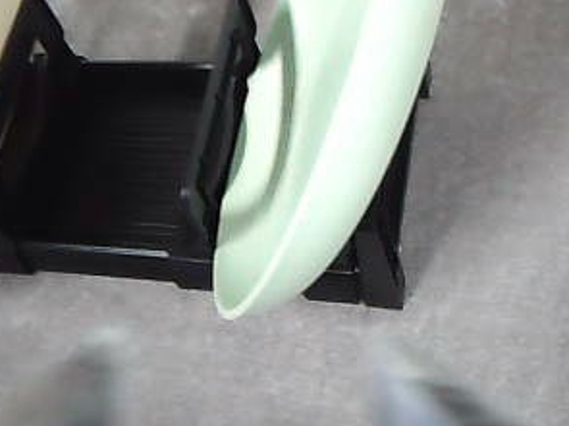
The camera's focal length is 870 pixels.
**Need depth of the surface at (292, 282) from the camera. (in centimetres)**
about 26.7 cm

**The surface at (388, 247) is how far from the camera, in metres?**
about 0.335 m

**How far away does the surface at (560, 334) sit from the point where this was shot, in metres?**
about 0.349 m

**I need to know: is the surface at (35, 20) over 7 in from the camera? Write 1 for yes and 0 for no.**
1

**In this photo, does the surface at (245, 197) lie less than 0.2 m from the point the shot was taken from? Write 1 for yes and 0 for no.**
0

